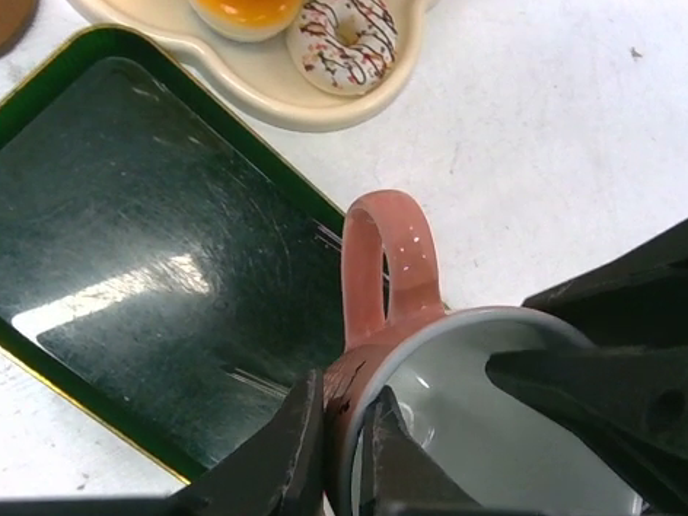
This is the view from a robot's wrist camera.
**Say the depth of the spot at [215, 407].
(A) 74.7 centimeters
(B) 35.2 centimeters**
B

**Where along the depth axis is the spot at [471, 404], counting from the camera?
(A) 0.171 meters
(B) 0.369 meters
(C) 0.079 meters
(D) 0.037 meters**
A

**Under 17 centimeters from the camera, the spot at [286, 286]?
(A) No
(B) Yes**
A

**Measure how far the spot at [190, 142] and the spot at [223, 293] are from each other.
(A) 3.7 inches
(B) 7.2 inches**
A

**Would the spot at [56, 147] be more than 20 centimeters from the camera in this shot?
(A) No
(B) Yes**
B

